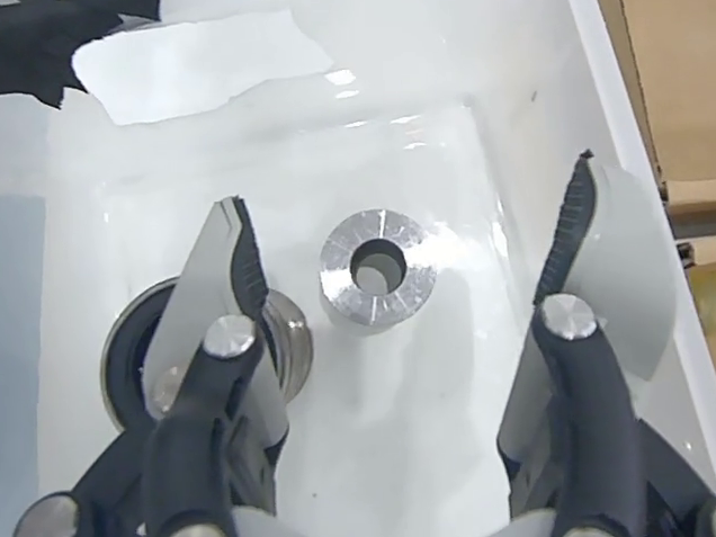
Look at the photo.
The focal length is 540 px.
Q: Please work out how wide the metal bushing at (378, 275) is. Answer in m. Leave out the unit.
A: 0.04
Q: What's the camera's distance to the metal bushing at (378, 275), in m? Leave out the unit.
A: 0.19
